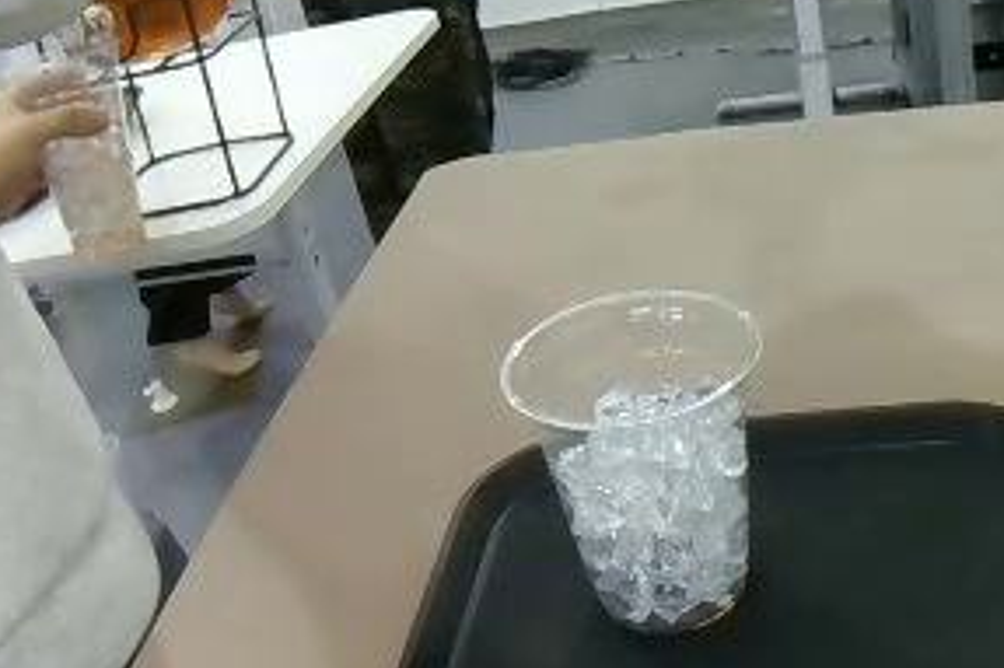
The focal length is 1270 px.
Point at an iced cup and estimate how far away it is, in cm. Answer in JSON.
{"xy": [641, 466], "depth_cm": 42.9}
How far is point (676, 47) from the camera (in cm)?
393.1
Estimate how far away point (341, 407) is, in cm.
65.2
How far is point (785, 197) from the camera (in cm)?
79.6
